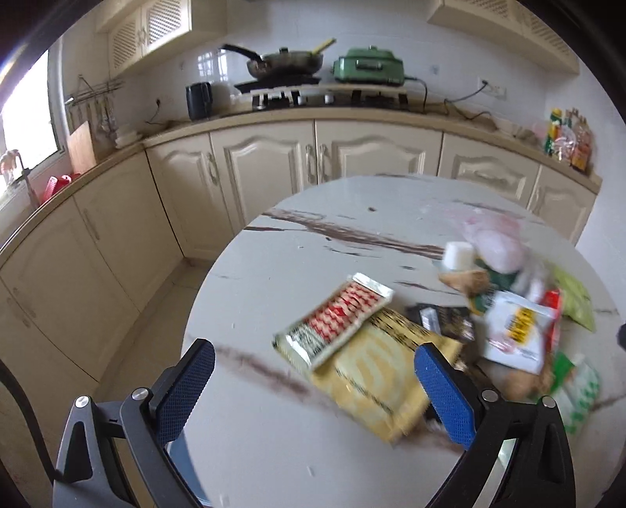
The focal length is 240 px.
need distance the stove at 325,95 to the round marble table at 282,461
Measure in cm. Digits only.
94.0
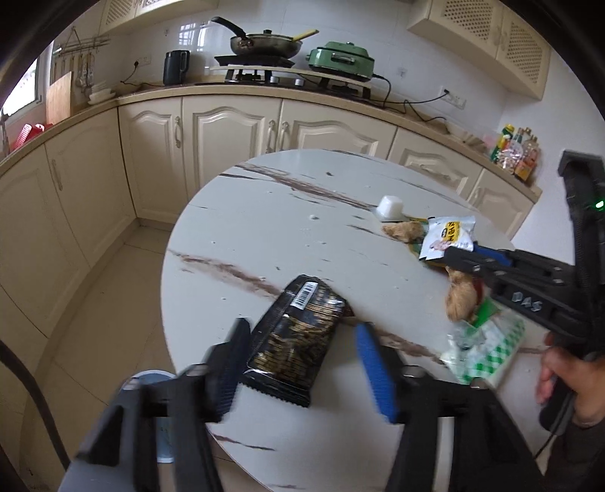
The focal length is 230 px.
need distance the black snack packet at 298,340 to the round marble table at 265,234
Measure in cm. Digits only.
11.7
